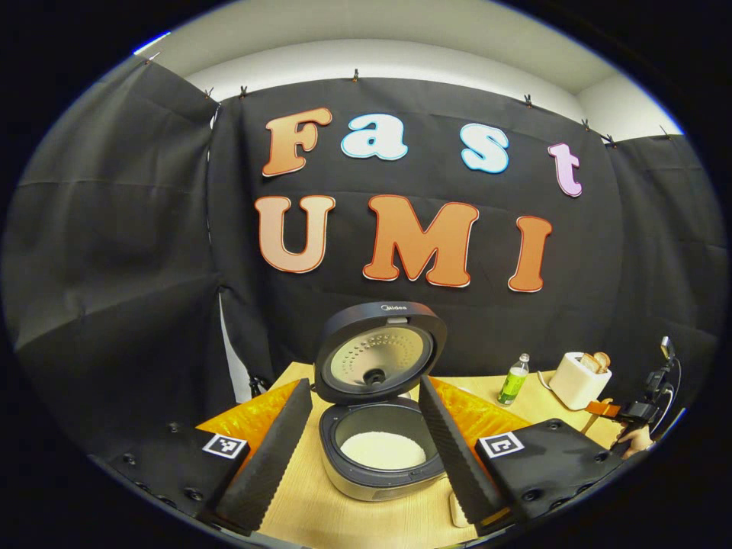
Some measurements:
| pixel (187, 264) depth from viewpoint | 0.73 m. |
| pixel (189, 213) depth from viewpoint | 0.74 m. |
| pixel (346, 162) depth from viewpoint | 0.76 m. |
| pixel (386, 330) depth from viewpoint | 0.37 m. |
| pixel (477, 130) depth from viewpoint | 0.68 m. |
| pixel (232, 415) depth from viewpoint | 0.09 m. |
